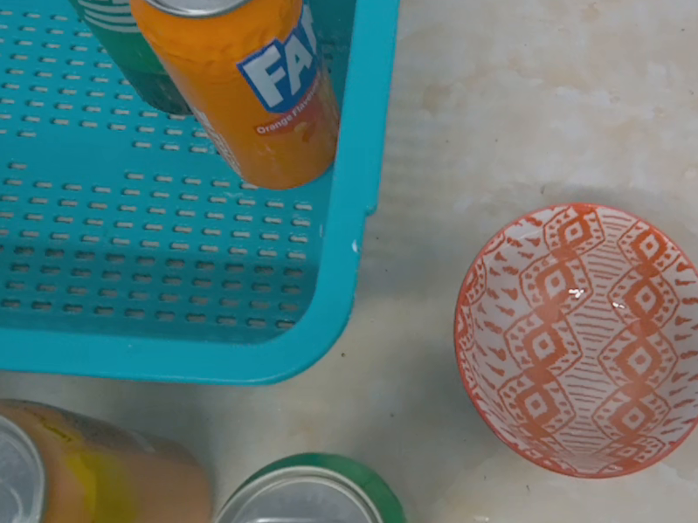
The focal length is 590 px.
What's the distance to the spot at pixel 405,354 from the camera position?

301 mm

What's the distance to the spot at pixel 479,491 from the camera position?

270 mm

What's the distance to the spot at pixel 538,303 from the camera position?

282 mm

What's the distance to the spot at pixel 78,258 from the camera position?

349 mm

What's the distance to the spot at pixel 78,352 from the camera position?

218 mm

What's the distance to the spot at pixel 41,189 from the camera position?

365 mm

